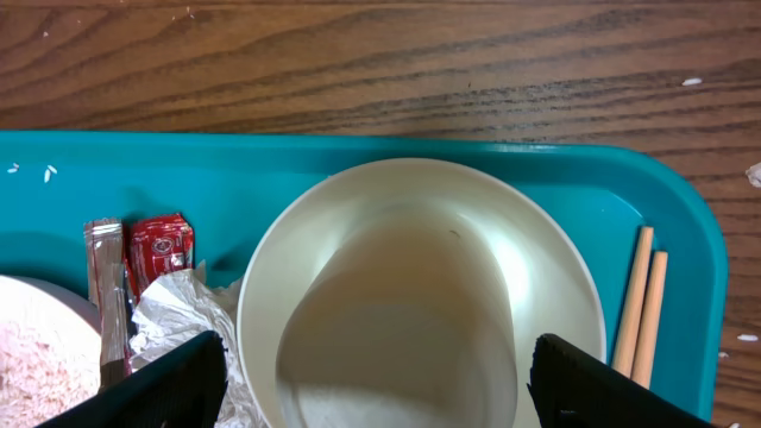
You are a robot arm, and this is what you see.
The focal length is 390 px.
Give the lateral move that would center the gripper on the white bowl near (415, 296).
0.8 centimetres to the right

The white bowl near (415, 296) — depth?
8.3 centimetres

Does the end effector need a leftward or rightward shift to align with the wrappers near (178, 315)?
Left

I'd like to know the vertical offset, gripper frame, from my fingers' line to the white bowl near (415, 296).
2.0 centimetres up

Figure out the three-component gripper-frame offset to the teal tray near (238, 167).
6.5 centimetres to the left; 1.6 centimetres up; 10.0 centimetres forward

